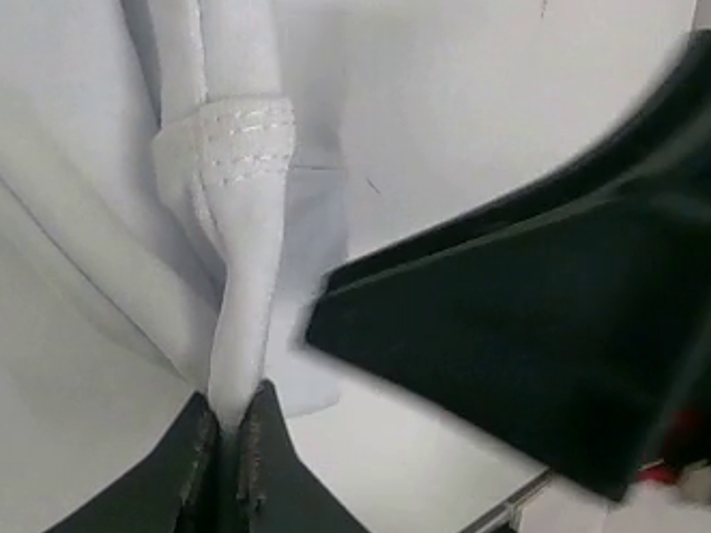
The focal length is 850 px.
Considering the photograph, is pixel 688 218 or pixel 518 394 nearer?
pixel 688 218

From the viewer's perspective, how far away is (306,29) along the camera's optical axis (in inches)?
12.58

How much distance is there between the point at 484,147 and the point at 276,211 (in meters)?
0.327

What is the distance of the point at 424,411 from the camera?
1.551 feet

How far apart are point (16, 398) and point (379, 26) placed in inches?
8.93

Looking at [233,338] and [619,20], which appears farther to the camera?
[619,20]

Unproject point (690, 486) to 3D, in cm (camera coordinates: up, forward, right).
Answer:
(-4.5, 17.7, 6.8)

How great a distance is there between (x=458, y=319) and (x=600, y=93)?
0.407 meters

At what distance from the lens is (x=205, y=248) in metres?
0.135

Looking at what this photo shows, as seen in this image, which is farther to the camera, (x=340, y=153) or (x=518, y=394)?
(x=340, y=153)

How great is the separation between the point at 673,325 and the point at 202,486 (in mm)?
111

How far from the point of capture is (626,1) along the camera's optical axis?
54.5 centimetres

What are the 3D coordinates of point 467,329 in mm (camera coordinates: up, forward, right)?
(-14, 185, 24)

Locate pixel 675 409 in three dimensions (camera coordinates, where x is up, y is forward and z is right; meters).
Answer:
(-0.028, 0.171, 0.063)

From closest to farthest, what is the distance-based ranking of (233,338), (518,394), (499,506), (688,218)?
(233,338)
(688,218)
(518,394)
(499,506)

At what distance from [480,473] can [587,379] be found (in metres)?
0.393

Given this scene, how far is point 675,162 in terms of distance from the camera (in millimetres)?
166

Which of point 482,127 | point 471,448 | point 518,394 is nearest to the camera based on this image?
point 518,394

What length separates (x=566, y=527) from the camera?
0.704 metres

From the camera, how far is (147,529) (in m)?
0.080

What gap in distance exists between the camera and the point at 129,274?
0.137m

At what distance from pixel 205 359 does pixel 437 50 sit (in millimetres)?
285

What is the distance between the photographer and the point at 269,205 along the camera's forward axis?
0.135 meters
